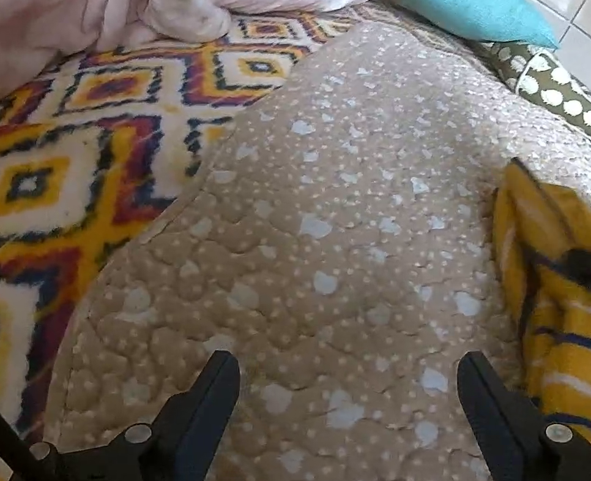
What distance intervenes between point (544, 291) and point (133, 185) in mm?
235

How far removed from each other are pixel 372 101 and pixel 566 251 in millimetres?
221

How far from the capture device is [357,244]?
19.9 centimetres

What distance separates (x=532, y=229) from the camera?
0.21 m

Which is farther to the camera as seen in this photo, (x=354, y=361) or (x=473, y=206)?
(x=473, y=206)

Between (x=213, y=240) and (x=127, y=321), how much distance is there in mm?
57

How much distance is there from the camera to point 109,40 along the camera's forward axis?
11.23 inches

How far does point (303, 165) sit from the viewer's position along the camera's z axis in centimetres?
22.9

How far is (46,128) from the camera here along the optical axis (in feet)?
0.65

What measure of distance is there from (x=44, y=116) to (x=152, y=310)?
181 mm

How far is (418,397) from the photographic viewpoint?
14.7cm

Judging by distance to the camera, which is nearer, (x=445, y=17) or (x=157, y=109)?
(x=157, y=109)

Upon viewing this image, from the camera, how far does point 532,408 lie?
71 mm

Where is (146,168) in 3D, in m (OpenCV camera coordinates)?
(-0.086, -0.041, 0.201)

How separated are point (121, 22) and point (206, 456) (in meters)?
0.34

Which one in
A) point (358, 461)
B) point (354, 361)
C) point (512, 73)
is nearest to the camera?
point (358, 461)

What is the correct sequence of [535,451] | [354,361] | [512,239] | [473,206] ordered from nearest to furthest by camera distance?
[535,451] < [354,361] < [512,239] < [473,206]

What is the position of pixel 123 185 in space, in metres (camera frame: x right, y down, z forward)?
(-0.095, -0.030, 0.190)

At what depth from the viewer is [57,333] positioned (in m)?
0.13

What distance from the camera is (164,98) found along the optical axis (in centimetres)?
25.4

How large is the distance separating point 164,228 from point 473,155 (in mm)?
279

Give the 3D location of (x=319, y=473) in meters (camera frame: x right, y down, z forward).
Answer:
(0.006, 0.084, 0.117)

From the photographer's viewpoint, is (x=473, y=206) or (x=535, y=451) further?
(x=473, y=206)
